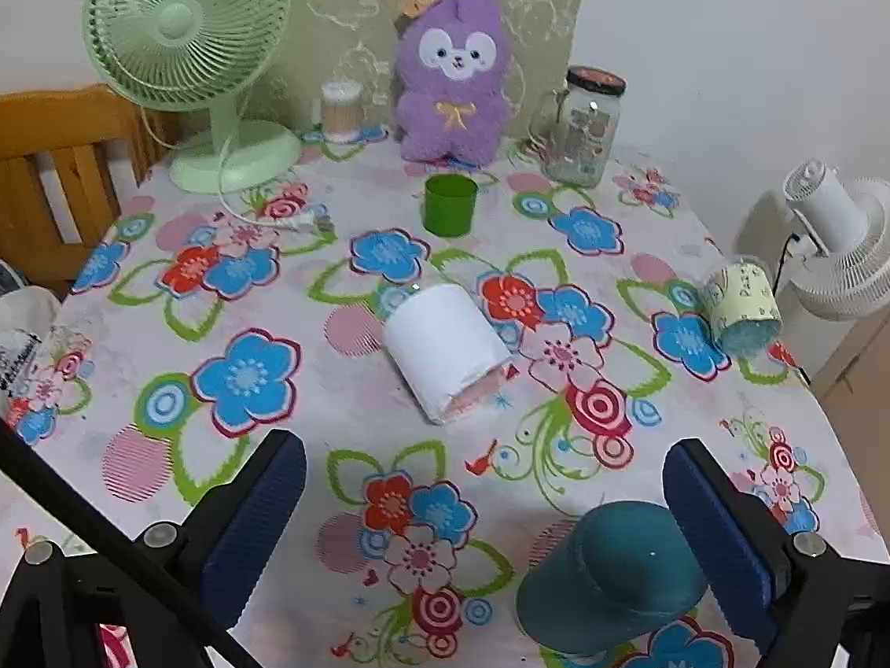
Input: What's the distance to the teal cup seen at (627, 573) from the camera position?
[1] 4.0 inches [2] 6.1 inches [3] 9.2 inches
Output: 2
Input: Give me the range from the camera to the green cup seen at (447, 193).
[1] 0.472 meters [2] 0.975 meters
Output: 1
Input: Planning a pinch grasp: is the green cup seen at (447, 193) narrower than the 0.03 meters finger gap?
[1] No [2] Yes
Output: 1
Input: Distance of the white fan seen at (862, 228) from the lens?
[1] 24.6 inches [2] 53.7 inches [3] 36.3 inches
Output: 1
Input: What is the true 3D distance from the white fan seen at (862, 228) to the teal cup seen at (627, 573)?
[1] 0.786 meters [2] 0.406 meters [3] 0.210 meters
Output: 1
